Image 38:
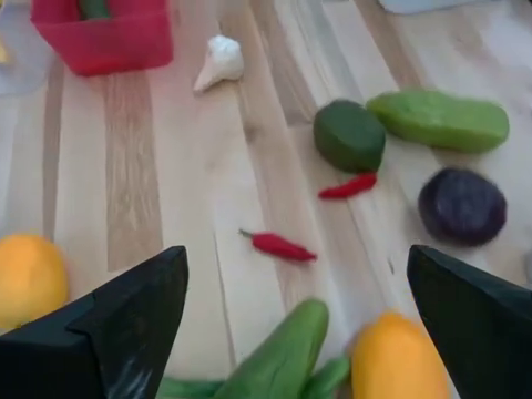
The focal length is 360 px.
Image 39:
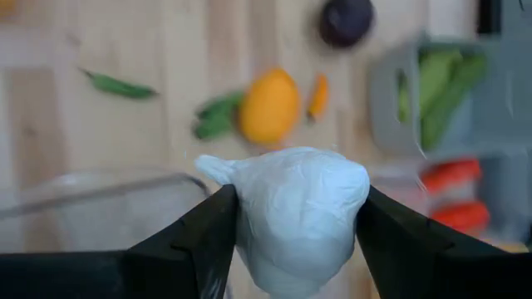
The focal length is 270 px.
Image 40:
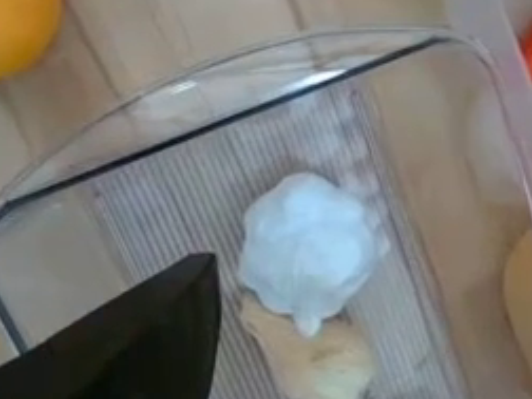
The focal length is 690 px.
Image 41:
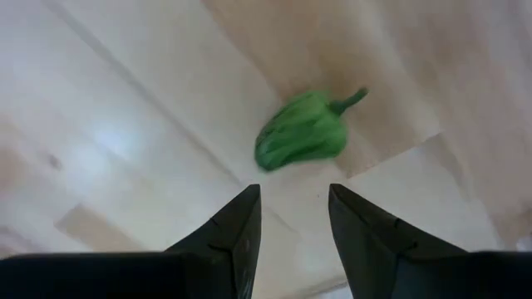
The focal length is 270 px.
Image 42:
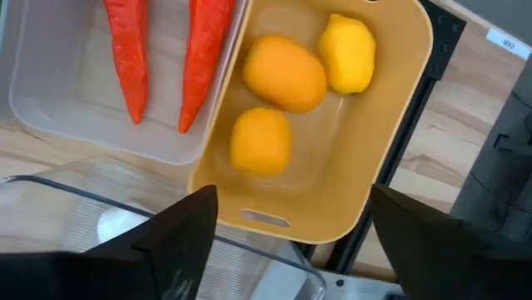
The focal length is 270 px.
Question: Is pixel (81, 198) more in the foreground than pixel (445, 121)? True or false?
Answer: true

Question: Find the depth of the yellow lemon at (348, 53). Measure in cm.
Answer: 22.9 cm

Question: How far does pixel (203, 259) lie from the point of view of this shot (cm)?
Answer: 9.0 cm

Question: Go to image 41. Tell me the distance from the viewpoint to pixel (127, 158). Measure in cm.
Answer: 13.9 cm

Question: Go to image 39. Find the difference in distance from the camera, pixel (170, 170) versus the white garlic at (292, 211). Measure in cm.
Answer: 20.5 cm

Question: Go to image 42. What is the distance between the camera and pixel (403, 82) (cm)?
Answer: 22.0 cm

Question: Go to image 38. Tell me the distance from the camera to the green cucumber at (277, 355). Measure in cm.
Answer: 23.1 cm

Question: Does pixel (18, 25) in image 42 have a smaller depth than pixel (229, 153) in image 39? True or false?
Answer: true

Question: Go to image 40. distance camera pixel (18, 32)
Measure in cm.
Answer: 22.6 cm

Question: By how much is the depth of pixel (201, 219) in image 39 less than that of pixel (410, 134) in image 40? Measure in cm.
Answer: 22.6 cm

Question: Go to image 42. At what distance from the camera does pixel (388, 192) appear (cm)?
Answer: 9.7 cm

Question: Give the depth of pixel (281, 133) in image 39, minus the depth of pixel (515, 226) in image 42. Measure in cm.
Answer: -114.7 cm

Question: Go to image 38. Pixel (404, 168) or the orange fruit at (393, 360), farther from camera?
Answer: pixel (404, 168)

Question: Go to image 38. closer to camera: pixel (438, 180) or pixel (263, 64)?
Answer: pixel (438, 180)

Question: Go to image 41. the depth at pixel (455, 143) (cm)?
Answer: 11.1 cm

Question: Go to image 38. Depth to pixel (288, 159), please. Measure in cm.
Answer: 34.3 cm

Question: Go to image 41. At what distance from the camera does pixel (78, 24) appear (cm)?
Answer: 10.3 cm

